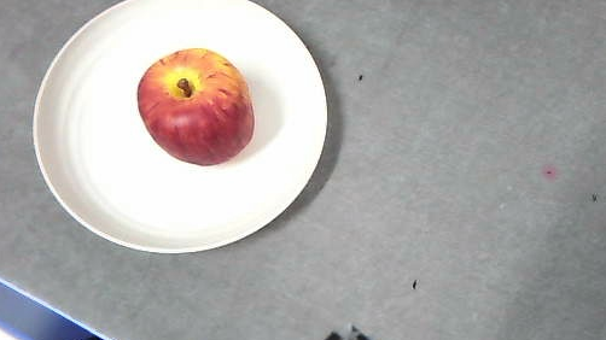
If someone subtracted the length of the plate located at 145,199 from the length of the apple located at 196,113 and got a positive number, did they make an error? Yes
Would the NumPy slice img[:, img.shape[1] // 2:] include the part of the plate located at 145,199? No
Rotate the picture 90 degrees clockwise: which edge, bottom or top, is the plate located at 145,199 now closer to? Top
